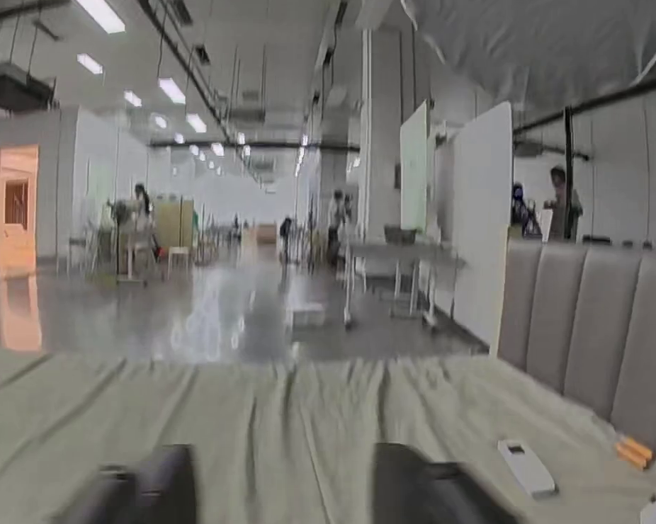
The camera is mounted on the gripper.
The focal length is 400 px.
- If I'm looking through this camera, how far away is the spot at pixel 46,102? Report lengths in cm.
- 580.4 cm.
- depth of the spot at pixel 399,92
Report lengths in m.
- Roughly 6.040 m from the viewpoint.
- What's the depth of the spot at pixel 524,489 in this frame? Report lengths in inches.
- It's about 19.2 in away.
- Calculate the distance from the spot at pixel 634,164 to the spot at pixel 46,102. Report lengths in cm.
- The distance is about 1165.0 cm.
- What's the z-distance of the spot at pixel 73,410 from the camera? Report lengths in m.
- About 0.630 m from the camera.
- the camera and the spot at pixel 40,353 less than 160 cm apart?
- yes
